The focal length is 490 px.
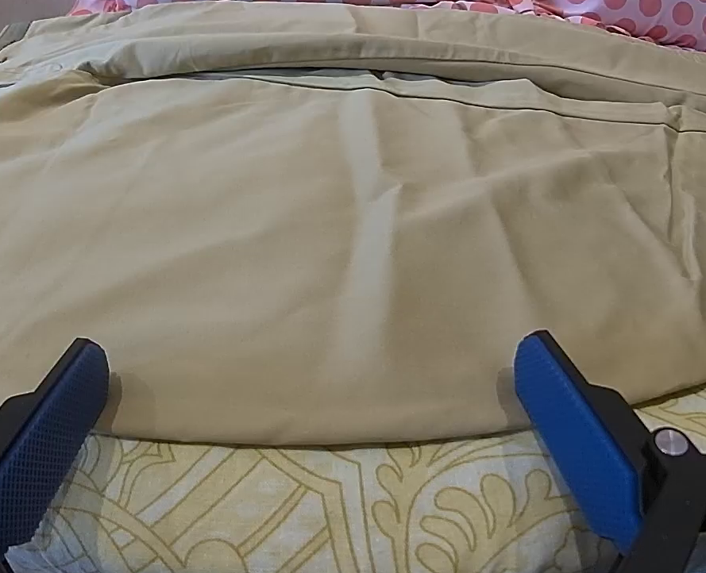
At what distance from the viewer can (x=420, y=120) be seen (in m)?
0.221

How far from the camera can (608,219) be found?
6.46 inches

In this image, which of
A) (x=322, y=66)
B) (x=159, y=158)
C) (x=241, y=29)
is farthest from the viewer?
(x=241, y=29)

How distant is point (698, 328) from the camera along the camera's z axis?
0.411 ft

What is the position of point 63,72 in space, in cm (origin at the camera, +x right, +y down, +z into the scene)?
(-17.2, -12.2, 23.3)

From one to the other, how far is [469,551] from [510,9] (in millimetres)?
453

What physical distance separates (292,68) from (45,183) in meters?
0.157

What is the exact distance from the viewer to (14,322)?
11.6 cm

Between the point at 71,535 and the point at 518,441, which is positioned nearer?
the point at 71,535

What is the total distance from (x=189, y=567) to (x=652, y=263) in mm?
162

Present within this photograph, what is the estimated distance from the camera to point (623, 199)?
0.566ft

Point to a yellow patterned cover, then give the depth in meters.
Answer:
(314, 521), 0.090 meters

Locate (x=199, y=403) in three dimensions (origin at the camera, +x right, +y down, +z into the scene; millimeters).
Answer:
(-35, 28, 108)

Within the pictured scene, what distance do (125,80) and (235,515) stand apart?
0.840 feet

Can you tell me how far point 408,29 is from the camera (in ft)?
1.099

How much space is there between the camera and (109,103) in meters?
0.225

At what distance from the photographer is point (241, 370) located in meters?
0.116

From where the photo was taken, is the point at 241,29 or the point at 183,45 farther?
the point at 241,29
